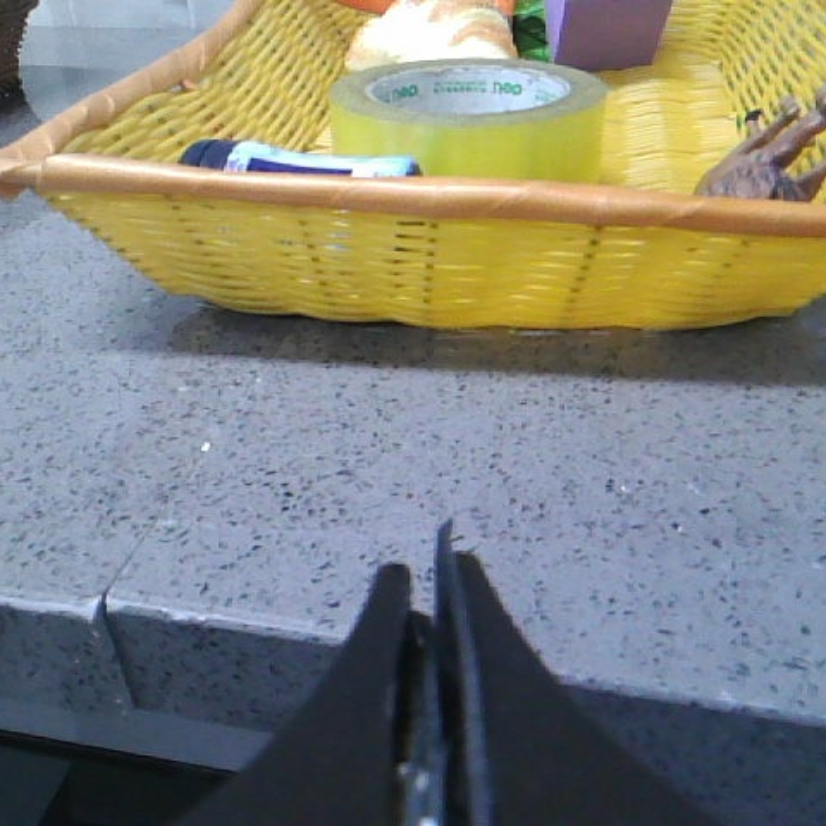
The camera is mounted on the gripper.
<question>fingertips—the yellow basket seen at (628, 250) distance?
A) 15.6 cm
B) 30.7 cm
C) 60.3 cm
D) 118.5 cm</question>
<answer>A</answer>
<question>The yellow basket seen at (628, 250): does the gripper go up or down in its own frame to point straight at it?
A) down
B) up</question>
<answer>B</answer>
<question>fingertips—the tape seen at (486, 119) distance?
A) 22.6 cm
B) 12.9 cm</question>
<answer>A</answer>
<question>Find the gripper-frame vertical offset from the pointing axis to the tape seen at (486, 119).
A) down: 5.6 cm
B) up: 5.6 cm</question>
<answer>B</answer>
